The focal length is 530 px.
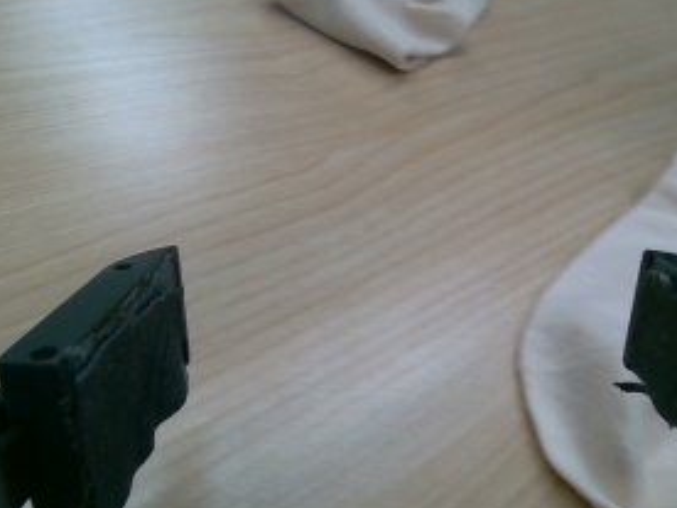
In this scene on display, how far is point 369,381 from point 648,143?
0.178m

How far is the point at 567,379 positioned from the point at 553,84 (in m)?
0.158

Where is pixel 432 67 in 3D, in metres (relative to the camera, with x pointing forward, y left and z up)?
(0.241, -0.043, 0.084)

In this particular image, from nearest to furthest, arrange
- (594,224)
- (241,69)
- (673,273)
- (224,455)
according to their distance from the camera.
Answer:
(673,273), (224,455), (594,224), (241,69)

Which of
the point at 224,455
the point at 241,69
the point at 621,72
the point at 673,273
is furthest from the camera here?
the point at 621,72

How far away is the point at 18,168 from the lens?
16.4 cm

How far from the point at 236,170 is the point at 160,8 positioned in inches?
4.20

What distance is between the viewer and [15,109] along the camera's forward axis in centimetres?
18.1

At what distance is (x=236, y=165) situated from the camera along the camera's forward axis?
7.07 inches

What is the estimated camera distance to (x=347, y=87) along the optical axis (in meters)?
0.219

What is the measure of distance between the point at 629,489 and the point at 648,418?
0.075ft

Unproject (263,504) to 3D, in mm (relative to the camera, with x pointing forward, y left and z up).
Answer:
(113, 16, -54)

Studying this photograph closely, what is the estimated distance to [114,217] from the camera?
15.8cm

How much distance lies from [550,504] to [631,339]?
53 millimetres

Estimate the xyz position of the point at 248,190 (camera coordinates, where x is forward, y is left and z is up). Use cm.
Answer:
(17.3, 2.9, 2.0)

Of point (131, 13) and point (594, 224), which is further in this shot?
point (131, 13)

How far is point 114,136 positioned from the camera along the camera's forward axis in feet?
0.590

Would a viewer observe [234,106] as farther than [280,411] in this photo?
Yes

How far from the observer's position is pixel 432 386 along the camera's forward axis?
0.452 feet

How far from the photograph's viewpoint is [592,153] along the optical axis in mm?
217

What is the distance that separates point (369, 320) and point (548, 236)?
0.247 feet

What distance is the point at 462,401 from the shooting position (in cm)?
13.6

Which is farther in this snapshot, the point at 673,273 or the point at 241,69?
the point at 241,69
